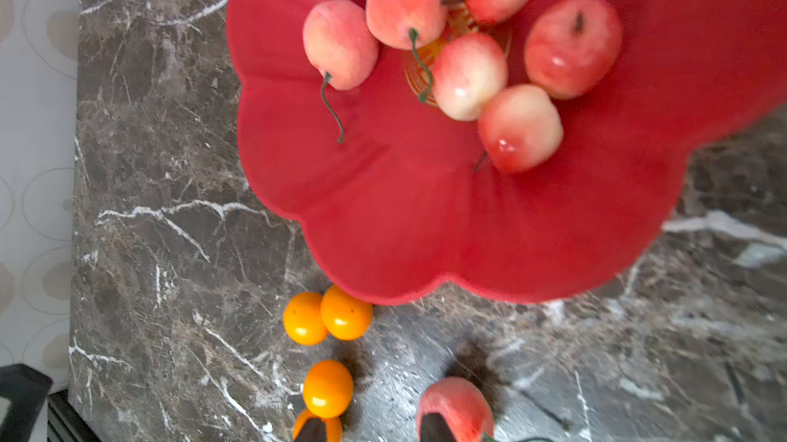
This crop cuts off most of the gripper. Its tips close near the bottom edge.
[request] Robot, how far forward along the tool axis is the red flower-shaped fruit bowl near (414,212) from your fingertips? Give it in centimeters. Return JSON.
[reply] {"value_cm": 11}
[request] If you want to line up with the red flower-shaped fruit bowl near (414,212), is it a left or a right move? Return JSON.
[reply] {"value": "right"}
